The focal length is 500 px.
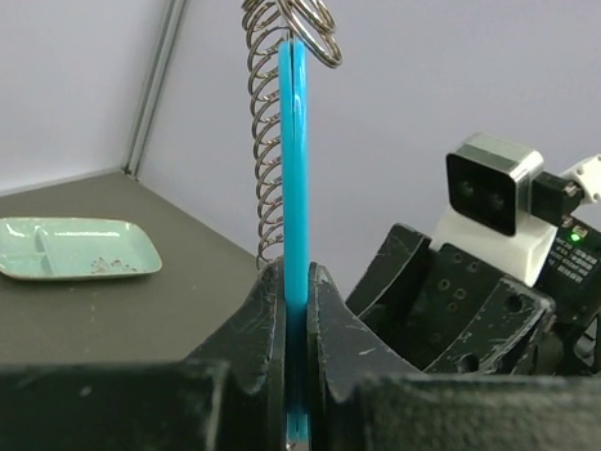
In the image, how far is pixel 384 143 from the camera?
2.660 ft

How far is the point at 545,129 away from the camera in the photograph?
707 mm

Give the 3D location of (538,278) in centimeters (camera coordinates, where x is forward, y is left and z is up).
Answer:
(29.2, -13.8, -3.1)

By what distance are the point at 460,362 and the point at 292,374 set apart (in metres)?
0.129

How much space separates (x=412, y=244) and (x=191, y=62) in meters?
0.791

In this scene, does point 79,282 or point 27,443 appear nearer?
point 27,443

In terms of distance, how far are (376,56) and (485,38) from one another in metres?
0.163

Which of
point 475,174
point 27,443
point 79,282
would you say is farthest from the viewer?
point 79,282

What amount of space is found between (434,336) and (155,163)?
2.888ft

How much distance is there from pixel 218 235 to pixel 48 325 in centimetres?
37.7

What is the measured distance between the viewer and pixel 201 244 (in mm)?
867

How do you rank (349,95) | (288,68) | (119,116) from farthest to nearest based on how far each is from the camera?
1. (119,116)
2. (349,95)
3. (288,68)

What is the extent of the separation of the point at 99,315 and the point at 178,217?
1.039 feet

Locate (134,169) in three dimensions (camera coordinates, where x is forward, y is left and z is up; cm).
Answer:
(104.4, 34.8, 11.7)

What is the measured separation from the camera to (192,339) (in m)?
0.654

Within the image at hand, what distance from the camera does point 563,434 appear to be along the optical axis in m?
0.031

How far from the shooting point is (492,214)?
24.5cm

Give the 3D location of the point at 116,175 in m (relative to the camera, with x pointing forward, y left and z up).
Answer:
(0.967, 0.357, 0.096)

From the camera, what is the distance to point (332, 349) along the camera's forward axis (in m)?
0.084

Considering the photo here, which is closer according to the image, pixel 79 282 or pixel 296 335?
pixel 296 335

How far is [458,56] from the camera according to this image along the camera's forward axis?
732 millimetres

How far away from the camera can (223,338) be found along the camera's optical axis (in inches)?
3.55
